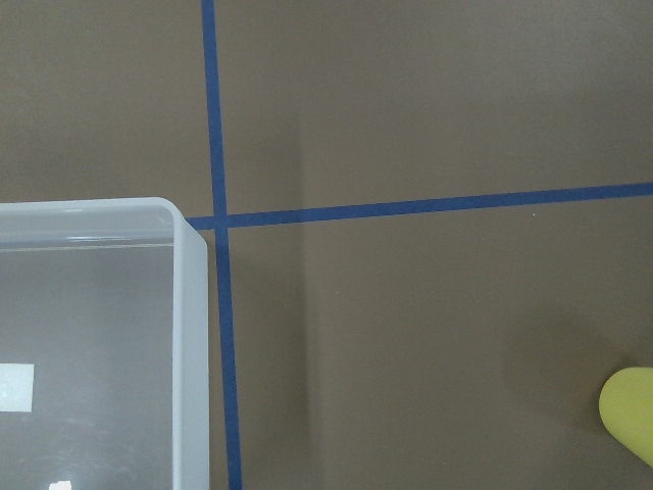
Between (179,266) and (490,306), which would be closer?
(179,266)

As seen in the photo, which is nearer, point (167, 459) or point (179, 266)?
point (179, 266)

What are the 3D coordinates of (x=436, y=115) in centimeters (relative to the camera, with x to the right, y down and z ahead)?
(8.6, -10.4, 37.3)

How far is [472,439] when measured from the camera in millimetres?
353

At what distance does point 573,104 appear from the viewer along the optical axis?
376 mm

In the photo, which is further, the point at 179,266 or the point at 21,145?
the point at 21,145

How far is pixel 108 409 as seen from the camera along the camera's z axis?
349 mm

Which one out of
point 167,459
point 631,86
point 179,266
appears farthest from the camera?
point 631,86

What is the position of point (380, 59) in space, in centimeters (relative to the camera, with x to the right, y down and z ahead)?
(4.2, -14.9, 37.5)

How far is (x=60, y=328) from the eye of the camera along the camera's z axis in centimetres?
35.3

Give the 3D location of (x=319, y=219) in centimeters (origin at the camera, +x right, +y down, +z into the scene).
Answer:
(-0.5, -2.1, 36.4)

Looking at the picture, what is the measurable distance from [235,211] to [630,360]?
32.2cm

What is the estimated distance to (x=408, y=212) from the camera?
0.366m

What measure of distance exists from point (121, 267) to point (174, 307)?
119 millimetres

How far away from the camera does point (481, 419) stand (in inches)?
13.97

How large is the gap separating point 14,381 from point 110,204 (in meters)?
0.188

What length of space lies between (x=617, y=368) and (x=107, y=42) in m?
0.468

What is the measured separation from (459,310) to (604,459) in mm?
155

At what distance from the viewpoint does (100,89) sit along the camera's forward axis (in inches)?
14.52

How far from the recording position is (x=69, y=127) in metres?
0.366

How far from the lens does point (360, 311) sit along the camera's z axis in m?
0.359

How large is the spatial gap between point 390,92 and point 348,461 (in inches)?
11.15

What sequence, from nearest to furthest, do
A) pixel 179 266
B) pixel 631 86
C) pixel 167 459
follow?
pixel 179 266, pixel 167 459, pixel 631 86
